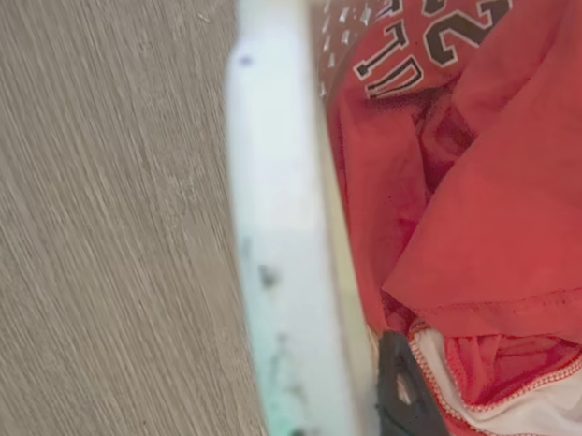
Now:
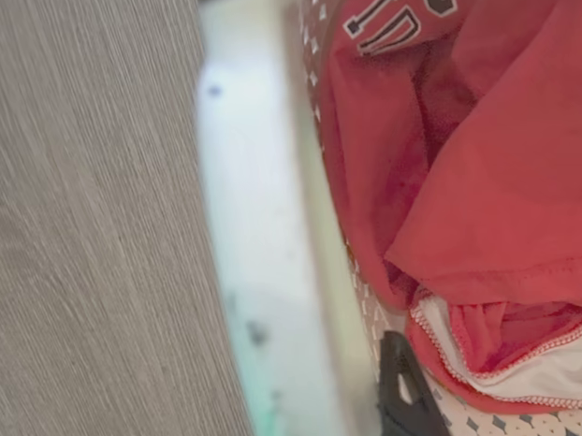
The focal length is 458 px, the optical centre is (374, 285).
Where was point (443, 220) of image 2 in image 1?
moved
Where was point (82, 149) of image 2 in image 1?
out of view
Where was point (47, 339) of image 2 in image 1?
out of view
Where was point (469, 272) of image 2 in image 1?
moved
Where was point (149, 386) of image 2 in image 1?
out of view
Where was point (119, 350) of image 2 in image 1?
out of view
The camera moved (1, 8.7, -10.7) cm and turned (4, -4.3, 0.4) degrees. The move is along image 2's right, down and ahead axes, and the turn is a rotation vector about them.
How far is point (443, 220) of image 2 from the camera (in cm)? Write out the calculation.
Match in image 1: it moved, so can't triangulate
Estimated depth ≈ 13.9 cm
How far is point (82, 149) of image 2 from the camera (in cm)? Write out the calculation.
Match in image 1: out of view, so can't triangulate
Estimated depth ≈ 32.6 cm
